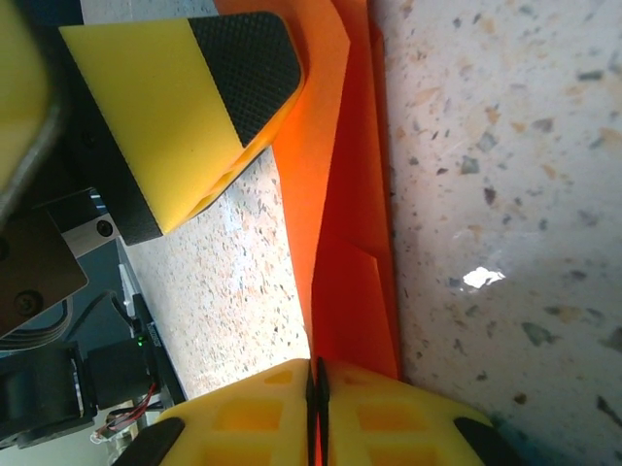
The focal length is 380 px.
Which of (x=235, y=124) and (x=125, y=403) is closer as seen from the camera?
(x=235, y=124)

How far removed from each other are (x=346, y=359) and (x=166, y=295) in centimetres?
26.5

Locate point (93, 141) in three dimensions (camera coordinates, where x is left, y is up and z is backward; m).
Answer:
(0.056, 0.024, -0.096)

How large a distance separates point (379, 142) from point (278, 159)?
0.036 metres

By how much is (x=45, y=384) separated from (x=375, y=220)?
15.28 inches

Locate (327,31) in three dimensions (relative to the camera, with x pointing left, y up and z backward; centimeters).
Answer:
(-0.3, 4.0, -7.3)

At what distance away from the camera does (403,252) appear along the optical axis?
0.245 feet

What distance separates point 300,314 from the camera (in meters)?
0.117

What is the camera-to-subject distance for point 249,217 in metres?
0.137

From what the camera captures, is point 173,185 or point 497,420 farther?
point 173,185

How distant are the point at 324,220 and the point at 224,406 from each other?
0.043 meters

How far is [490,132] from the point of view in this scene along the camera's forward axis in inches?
2.17

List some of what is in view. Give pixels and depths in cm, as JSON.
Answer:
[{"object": "folded layers", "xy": [350, 223], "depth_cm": 8.1}]

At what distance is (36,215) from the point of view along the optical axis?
3.83 inches

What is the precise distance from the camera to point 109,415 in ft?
1.291

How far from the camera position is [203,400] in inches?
2.72

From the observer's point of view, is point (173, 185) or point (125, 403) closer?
point (173, 185)

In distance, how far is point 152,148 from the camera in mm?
93
